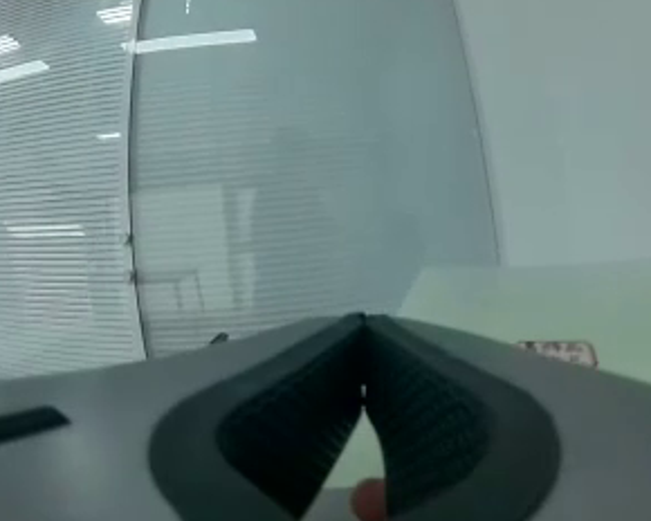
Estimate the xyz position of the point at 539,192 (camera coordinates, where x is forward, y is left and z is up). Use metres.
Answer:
(0.894, -0.647, 0.174)

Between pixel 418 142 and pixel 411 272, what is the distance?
14.52 inches

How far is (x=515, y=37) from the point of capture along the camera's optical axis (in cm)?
82.8

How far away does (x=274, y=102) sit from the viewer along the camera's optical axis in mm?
872

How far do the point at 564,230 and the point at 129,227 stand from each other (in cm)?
128.5

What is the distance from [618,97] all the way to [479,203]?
47.9 cm

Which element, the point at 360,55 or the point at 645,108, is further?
the point at 360,55

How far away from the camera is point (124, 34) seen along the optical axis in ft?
2.74

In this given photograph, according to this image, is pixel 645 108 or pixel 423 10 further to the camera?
pixel 423 10

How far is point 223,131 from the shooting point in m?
0.89

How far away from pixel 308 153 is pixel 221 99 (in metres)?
0.30

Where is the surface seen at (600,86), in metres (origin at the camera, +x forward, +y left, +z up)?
(0.626, -0.720, 0.405)

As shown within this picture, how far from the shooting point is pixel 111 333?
0.96 meters

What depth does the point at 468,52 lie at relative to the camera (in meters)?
0.84

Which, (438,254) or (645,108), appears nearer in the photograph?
(645,108)

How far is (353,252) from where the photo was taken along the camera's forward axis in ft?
3.06

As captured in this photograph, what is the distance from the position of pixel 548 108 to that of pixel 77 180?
1486mm

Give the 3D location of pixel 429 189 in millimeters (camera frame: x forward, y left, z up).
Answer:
(908, -292, 189)

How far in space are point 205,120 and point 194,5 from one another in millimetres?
390

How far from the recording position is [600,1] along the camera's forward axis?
508 mm

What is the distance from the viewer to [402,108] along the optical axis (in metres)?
0.87
